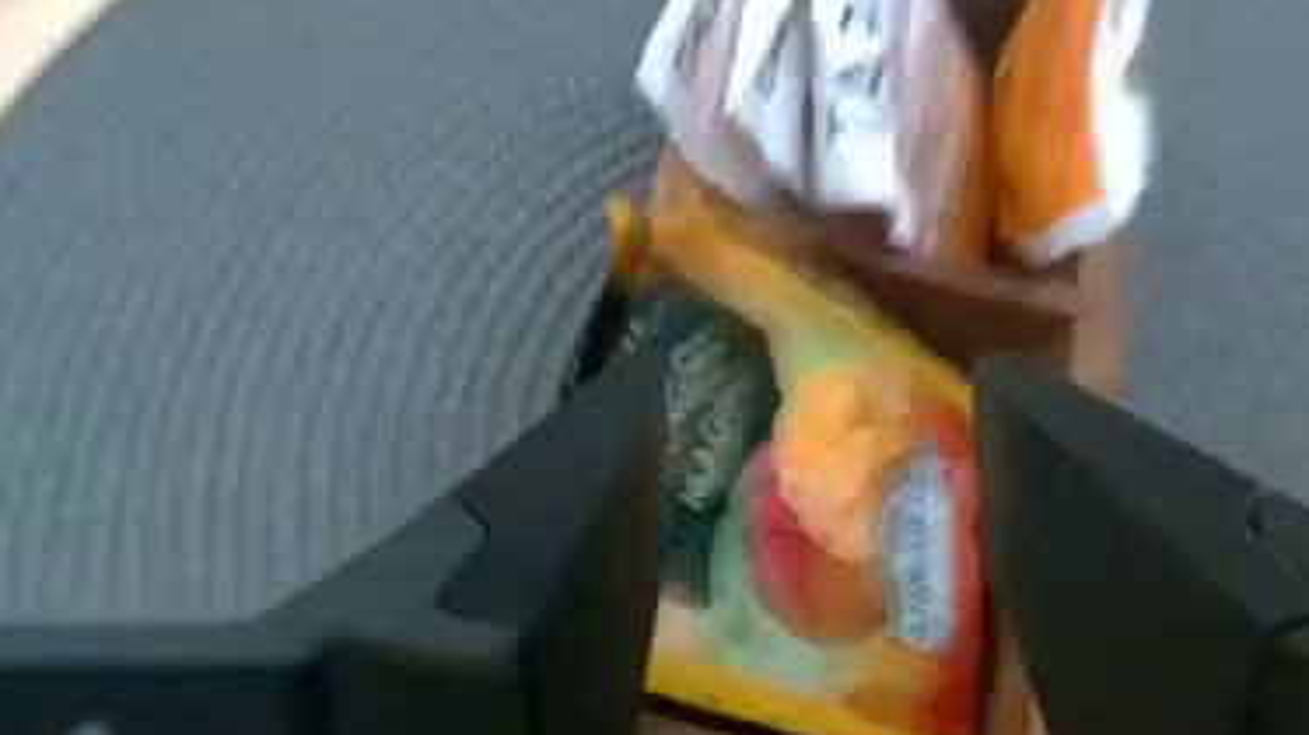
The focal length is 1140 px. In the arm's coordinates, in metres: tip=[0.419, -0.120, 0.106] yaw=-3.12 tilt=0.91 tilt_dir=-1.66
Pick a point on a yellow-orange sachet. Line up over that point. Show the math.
Yellow-orange sachet: pixel (820, 572)
Where the gripper would land: (748, 552)
Offset right in the picture: about 0.011 m
Offset up in the picture: about -0.001 m
Picture right, in the arm's axes = (cos(yaw), sin(yaw)) = (cos(-3.12), sin(-3.12)) = (-1.000, -0.022)
Picture up, in the arm's axes = (-sin(yaw), cos(yaw)) = (0.022, -1.000)
Move = offset right * picture right + offset up * picture up = 0.011 * (-1.000, -0.022) + (-0.001) * (0.022, -1.000) = (-0.011, 0.001) m
Target = tip + move = (0.419, -0.120) + (-0.011, 0.001) = (0.408, -0.119) m
Distance to move = sqrt((-0.011)^2 + 0.001^2) = 0.011 m
Lined up before the move (within 0.02 m)? 0.011 < 0.02, so yes
